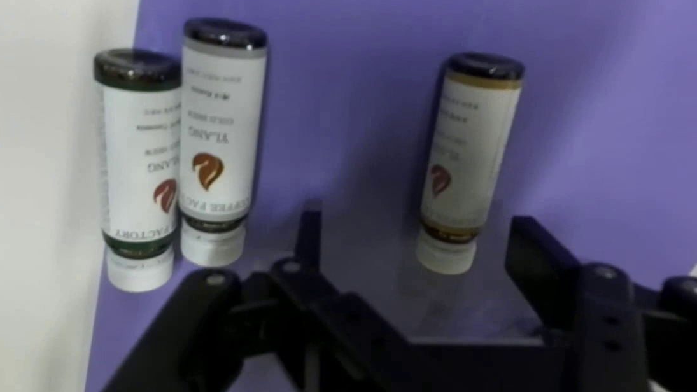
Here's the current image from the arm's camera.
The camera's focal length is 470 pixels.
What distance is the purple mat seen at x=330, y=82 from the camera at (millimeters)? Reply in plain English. From the lens, the purple mat seen at x=330, y=82 is about 162 mm away.
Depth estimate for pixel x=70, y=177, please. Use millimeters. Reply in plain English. The depth of pixel x=70, y=177 is 163 mm.
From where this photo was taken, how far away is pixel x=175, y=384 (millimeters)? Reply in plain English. The depth of pixel x=175, y=384 is 82 mm.
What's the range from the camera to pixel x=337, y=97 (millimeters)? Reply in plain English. The depth of pixel x=337, y=97 is 165 mm.
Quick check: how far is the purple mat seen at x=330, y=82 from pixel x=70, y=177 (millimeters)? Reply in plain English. From the purple mat seen at x=330, y=82 to pixel x=70, y=177 it is 99 mm.
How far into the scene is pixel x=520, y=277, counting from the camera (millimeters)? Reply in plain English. Pixel x=520, y=277 lies at roughly 159 mm from the camera.
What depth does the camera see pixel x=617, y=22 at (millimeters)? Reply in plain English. The distance from the camera to pixel x=617, y=22 comes out to 169 mm.
